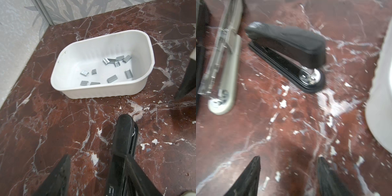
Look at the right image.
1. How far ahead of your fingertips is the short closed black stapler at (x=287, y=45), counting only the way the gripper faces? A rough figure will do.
about 0.08 m
